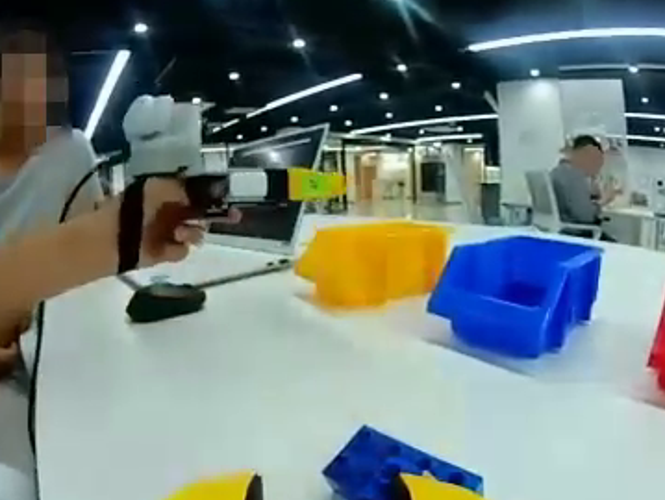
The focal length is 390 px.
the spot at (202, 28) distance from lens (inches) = 128
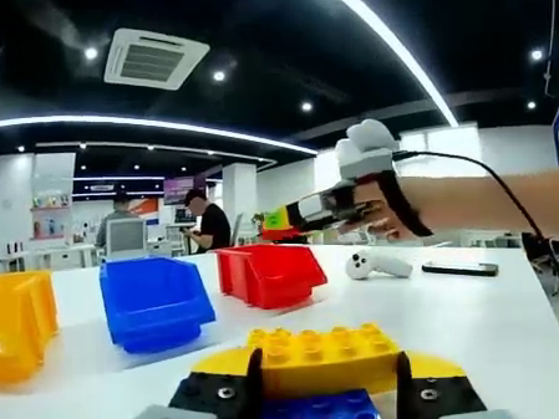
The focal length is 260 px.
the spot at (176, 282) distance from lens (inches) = 13
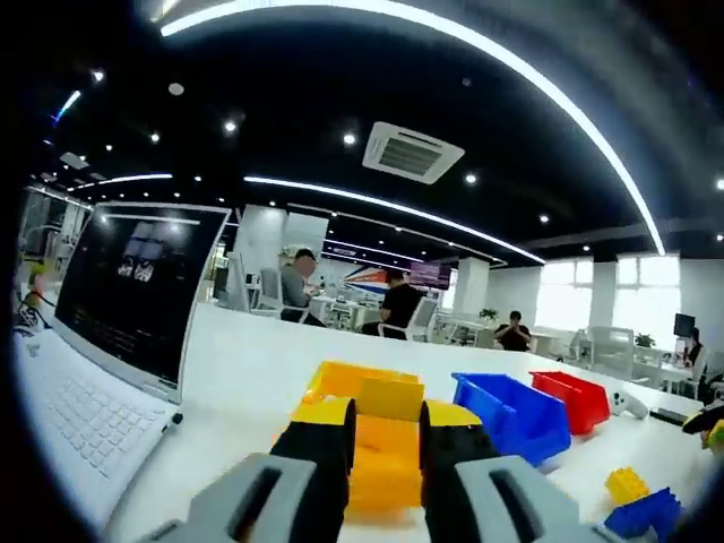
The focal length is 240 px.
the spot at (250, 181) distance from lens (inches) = 137
